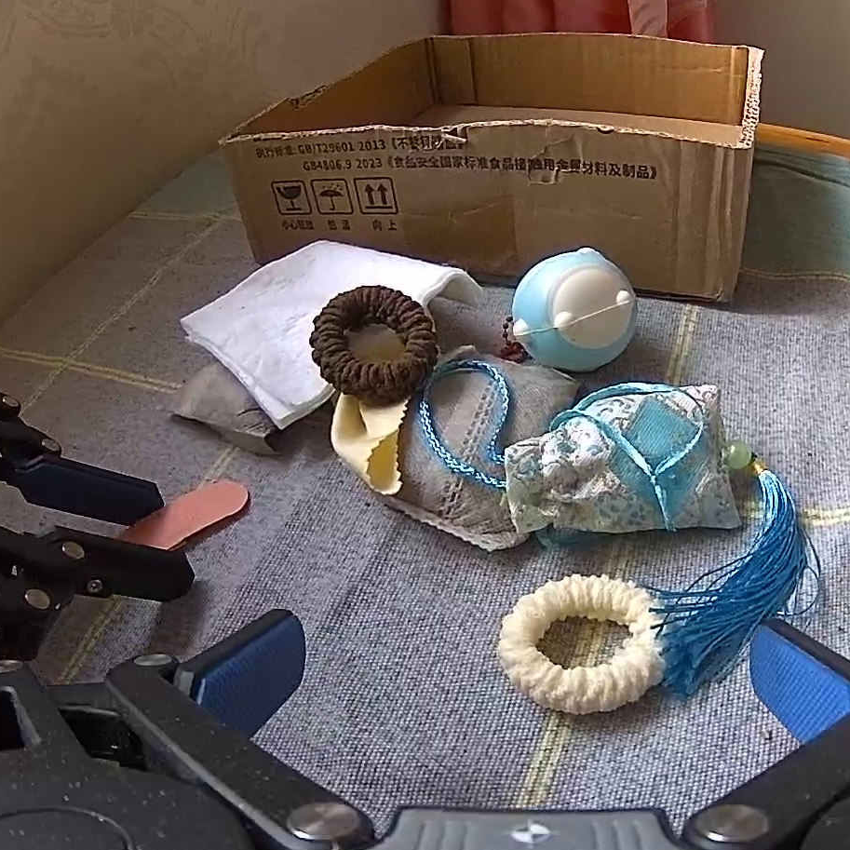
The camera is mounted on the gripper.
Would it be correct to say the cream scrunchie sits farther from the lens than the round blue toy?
No
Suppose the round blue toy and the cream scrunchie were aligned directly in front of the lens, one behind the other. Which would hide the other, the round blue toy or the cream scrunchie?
The cream scrunchie
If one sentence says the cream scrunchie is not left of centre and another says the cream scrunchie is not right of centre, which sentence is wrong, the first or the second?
The second
